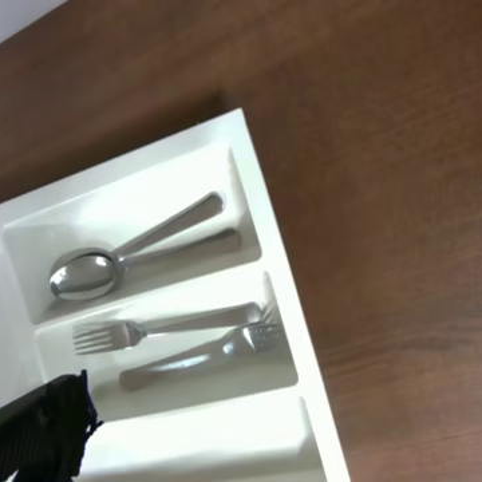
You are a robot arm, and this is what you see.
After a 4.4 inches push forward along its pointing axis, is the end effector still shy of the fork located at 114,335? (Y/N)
Y
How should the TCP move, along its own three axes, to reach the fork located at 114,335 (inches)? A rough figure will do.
left 7, down 7, forward 11
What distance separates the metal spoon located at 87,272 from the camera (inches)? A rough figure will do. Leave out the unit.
16
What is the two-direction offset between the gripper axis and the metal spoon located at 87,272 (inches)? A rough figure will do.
left 8, down 5
